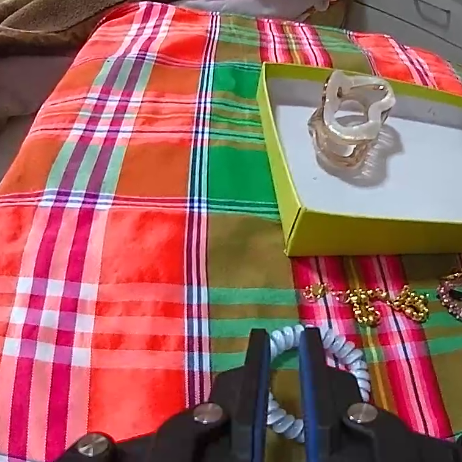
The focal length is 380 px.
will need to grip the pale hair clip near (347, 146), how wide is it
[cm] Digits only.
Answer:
4.1
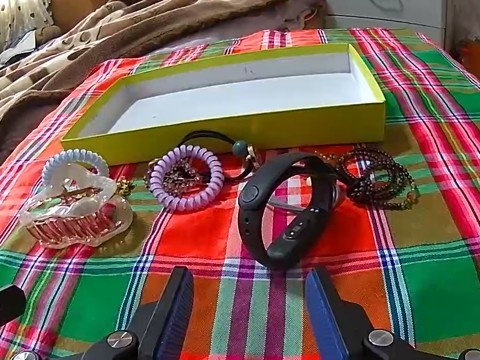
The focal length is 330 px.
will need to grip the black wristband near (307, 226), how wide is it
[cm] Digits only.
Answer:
6.0
